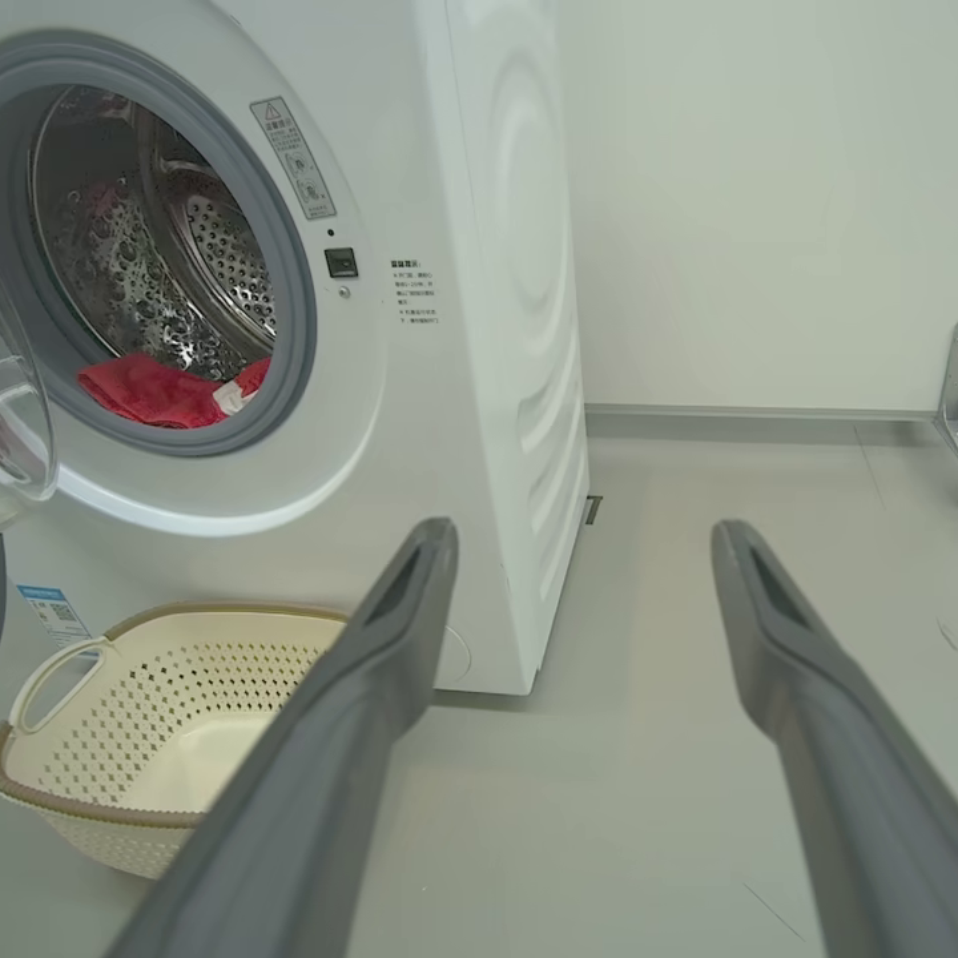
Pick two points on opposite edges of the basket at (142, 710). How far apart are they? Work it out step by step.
True size ≈ 22.9 cm
Endpoints: (55, 829), (221, 605)
Apparent size = sqrt((221 - 55)^2 + (829 - 605)^2) = 279 px
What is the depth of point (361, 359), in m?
0.505
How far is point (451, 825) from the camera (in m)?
0.592
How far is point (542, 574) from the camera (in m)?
0.715
